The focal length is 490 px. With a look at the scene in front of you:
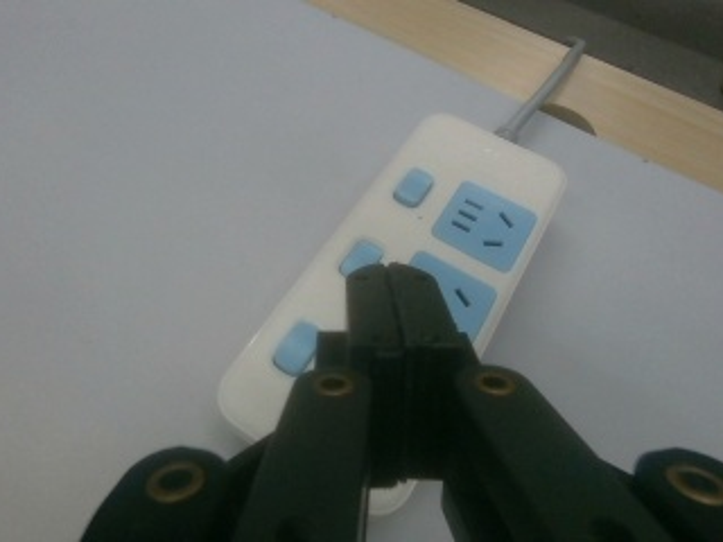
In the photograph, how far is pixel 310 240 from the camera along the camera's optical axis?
0.742 feet

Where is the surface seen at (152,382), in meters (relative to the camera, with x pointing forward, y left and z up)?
(0.187, 0.081, -0.044)

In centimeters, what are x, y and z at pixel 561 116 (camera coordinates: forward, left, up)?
(31.2, -12.5, 9.7)

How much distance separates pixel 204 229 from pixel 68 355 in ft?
0.252

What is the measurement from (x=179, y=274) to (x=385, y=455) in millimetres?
158

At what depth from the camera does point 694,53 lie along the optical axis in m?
1.516

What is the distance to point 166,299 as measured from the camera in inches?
8.08

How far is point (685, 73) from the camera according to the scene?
1464 mm

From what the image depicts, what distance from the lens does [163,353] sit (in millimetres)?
194

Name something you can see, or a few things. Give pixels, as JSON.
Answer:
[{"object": "strip", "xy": [317, 328]}]

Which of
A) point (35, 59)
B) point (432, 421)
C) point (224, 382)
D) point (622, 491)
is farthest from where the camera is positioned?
point (35, 59)

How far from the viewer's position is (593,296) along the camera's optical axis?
0.223m

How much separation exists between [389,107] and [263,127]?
7.1cm

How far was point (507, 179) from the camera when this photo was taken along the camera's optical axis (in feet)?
0.705

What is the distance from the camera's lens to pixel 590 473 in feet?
0.180

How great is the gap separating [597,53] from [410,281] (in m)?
1.665

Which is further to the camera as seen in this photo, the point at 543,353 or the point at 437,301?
the point at 543,353

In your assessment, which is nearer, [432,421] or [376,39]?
[432,421]
